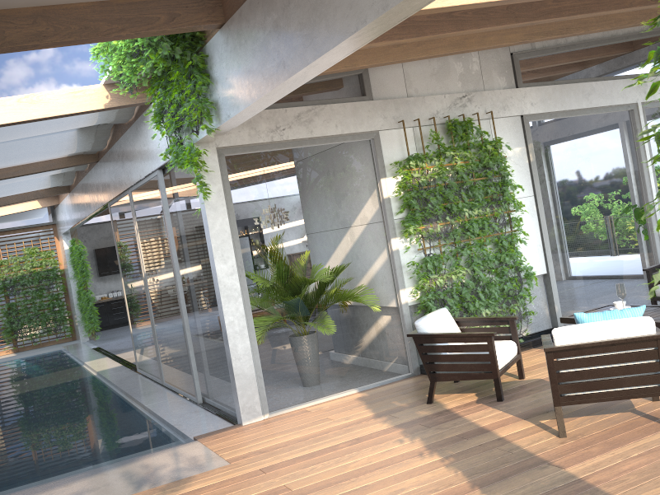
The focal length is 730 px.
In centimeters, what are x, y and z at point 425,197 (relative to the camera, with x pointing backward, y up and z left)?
(-783, 54, -103)

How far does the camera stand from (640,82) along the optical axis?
2.31m

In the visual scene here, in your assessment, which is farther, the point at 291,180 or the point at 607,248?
the point at 607,248

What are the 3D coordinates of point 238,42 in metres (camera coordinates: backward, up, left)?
(-5.44, 1.53, 0.68)

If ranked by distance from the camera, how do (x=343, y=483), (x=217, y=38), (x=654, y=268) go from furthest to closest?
(x=654, y=268), (x=217, y=38), (x=343, y=483)

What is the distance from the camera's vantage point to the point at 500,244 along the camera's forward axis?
8109mm

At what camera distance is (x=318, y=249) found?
746 cm

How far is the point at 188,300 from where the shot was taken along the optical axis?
8.43 metres

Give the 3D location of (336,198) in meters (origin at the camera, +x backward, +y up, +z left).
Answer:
(-7.57, 0.50, -0.07)

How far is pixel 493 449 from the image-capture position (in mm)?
5080

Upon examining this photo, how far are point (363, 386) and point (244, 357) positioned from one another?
137 centimetres

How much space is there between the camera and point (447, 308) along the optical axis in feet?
25.3

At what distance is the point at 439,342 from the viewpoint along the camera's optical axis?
21.2 ft

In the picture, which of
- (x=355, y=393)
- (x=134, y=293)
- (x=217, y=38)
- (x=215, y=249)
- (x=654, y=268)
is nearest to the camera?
(x=217, y=38)

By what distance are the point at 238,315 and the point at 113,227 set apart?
5344 millimetres

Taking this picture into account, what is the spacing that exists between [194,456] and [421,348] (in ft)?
7.13

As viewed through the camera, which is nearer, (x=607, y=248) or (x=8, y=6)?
(x=8, y=6)

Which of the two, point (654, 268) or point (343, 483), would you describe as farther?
point (654, 268)

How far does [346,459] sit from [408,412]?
1150 mm

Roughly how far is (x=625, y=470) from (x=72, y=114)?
6.23m

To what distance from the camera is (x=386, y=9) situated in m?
3.59

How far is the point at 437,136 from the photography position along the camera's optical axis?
7.81 metres

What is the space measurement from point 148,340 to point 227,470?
518 centimetres
